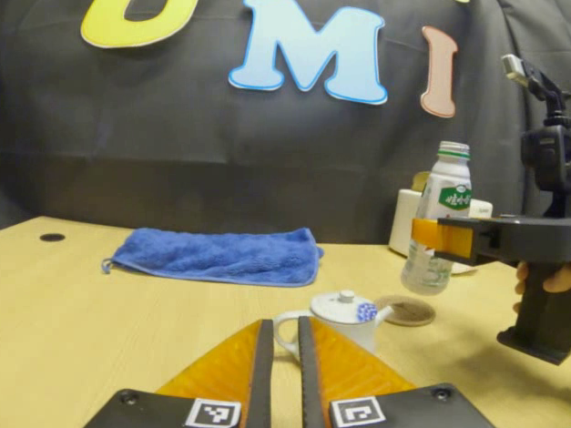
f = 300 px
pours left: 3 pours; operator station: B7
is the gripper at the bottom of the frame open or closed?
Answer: It's closed or very nearly closed, with only a narrow gap between the fingers.
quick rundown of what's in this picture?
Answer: A tabletop with a folded blue cloth, a small white teapot, a round brown coaster and a white bottle by a second gripper on the right, all in front of a dark backdrop with colourful letters.
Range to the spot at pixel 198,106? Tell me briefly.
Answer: Somewhere near 60.1cm.
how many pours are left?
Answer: 3 pours
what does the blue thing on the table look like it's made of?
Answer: It looks like soft towel fabric.
